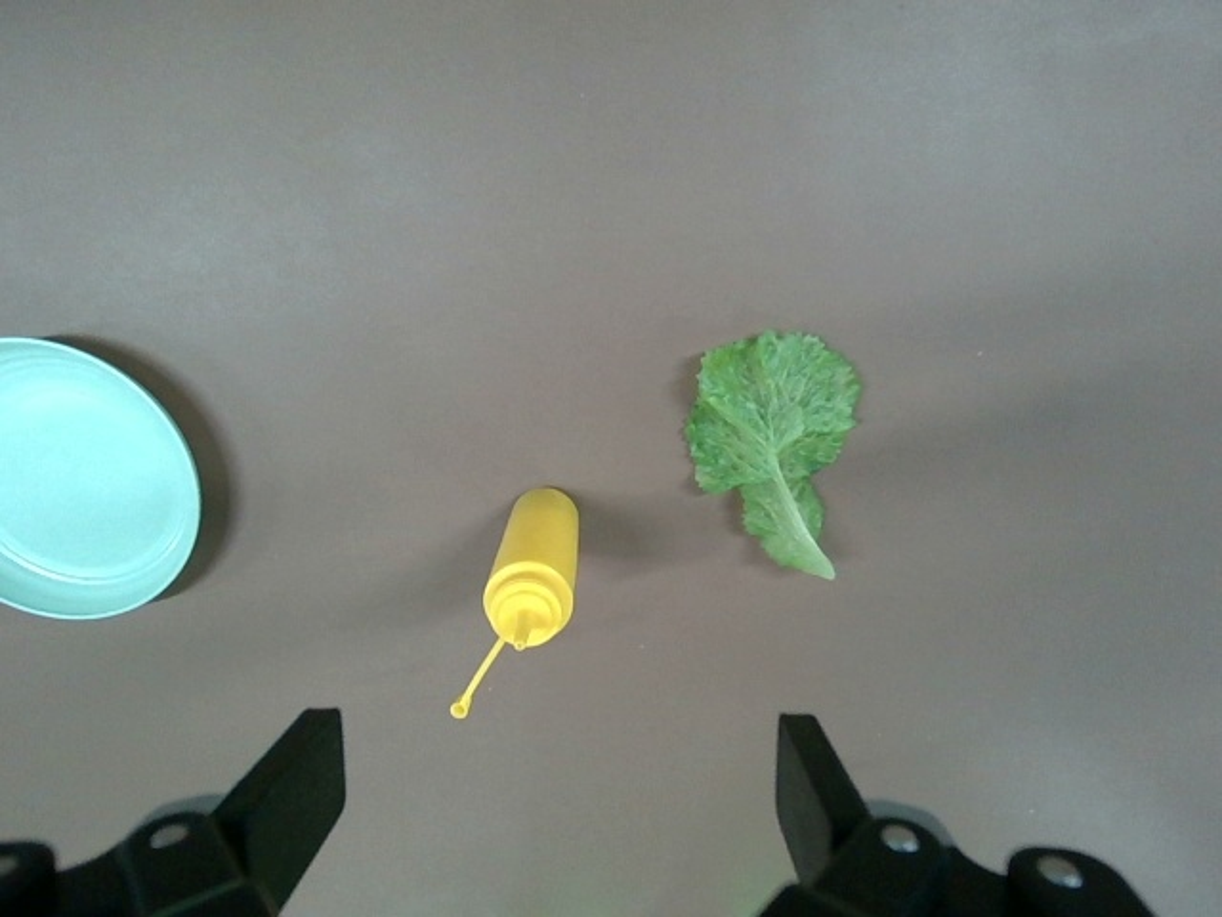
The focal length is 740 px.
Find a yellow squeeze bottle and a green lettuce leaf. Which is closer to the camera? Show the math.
Yellow squeeze bottle: at (527, 593), depth: about 38.1 cm
Green lettuce leaf: at (770, 421), depth: about 48.5 cm
Depths: 38.1 < 48.5
Closer: yellow squeeze bottle
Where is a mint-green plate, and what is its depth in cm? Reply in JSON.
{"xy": [100, 486], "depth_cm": 51.2}
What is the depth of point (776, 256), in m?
0.477
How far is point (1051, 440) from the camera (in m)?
0.513
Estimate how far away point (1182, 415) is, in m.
0.508
